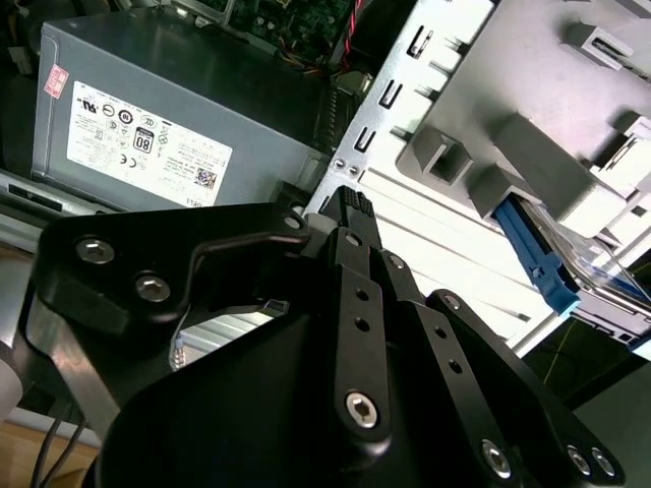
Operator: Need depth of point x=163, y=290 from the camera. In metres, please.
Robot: Its depth is about 0.073 metres.
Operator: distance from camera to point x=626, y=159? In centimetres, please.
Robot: 33.4 centimetres or so.
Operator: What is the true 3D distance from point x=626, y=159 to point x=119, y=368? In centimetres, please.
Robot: My estimate is 40.3 centimetres.
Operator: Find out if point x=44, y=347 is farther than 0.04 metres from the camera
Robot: Yes
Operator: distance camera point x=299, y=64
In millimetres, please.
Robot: Roughly 304 millimetres from the viewpoint.
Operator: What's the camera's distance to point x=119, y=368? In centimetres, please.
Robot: About 6.8 centimetres from the camera.
